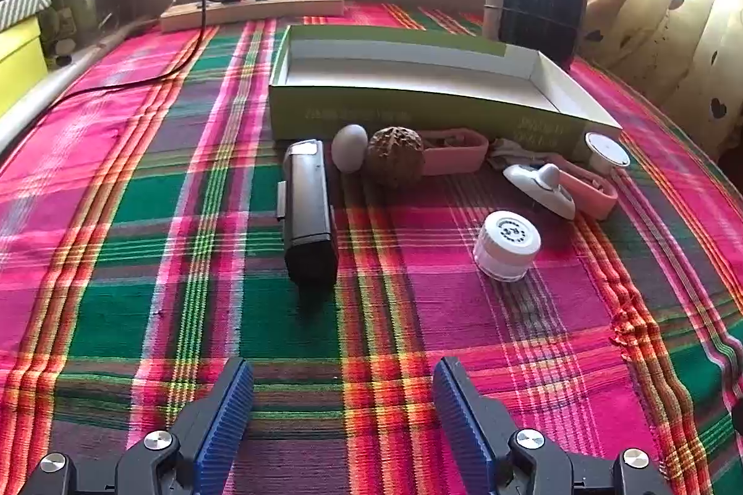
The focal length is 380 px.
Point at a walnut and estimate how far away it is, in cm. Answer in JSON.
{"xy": [395, 155], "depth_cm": 17.1}
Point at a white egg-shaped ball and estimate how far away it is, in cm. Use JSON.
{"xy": [350, 141], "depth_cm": 18.1}
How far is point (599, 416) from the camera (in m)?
0.115
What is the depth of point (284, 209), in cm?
15.0
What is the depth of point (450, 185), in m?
0.198
